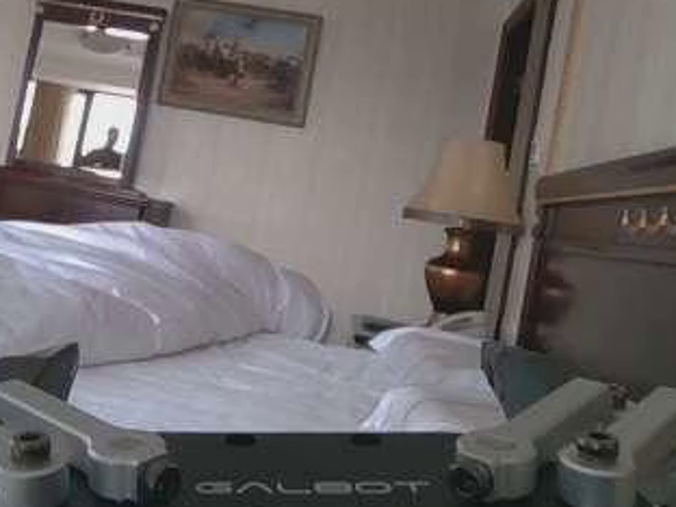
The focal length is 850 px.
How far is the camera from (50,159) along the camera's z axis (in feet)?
14.557

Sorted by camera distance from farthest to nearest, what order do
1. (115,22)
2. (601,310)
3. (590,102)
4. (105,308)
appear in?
1. (115,22)
2. (590,102)
3. (601,310)
4. (105,308)

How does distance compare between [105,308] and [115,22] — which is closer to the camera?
[105,308]

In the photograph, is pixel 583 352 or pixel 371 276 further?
pixel 371 276

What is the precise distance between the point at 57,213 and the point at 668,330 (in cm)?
308.0

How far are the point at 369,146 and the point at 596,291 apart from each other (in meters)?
2.512

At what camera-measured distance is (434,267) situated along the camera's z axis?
10.446ft

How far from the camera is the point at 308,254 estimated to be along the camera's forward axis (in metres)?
4.490

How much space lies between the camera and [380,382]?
2.101m

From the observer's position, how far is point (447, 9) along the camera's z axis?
4.439m

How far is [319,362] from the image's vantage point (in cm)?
218.7

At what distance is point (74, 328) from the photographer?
5.010ft

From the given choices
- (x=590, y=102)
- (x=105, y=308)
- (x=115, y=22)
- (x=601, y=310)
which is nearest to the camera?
(x=105, y=308)

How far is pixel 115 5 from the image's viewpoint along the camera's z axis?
436.7cm

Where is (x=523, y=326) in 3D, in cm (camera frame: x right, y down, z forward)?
(55.6, 21.4, 270.2)

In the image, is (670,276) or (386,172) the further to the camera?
(386,172)

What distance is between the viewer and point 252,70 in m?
4.448

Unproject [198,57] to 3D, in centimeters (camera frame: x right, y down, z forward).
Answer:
(-74.9, -105.3, 444.5)

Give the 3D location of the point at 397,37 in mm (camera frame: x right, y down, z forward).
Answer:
(311, -1137, 4446)

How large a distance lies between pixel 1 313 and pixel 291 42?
3.307 meters

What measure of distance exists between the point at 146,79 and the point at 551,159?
7.755 ft

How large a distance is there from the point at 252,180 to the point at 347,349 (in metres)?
2.137

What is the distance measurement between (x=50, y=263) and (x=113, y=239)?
244 millimetres
